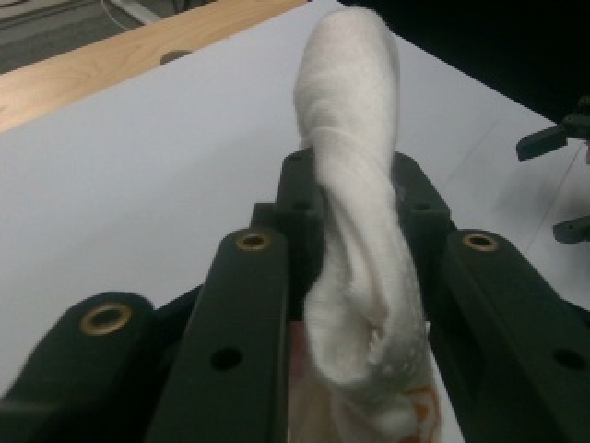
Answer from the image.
Point <519, 211> lies at roughly 14.6 inches from the camera.
Point <11, 211> lies at roughly 11.6 inches from the camera.
Point <524, 89> lies at roughly 25.8 inches from the camera.
